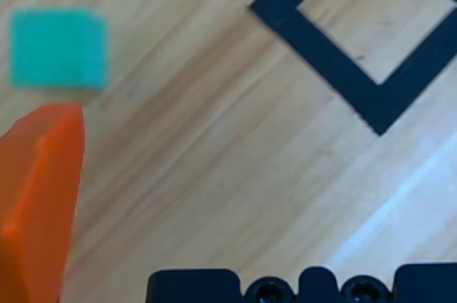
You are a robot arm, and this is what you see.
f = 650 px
What's the grasp width for the green cube?

about 5.1 cm

